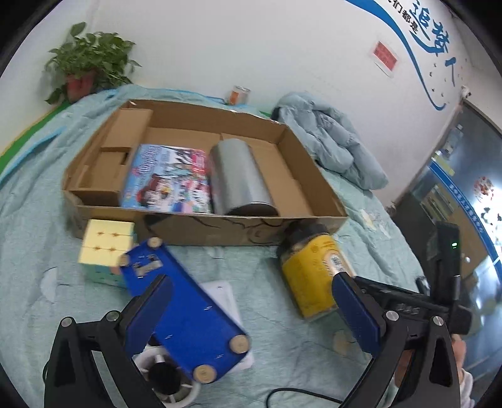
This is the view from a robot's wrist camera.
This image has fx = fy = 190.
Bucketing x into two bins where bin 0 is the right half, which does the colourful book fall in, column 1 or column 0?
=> column 1
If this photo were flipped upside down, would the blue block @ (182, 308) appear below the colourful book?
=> no
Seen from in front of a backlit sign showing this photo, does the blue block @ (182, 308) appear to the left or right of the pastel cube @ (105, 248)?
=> right
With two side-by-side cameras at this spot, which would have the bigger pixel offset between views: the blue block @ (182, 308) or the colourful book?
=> the blue block
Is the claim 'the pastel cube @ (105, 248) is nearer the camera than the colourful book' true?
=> yes
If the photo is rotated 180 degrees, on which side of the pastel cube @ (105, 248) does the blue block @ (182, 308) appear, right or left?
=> left
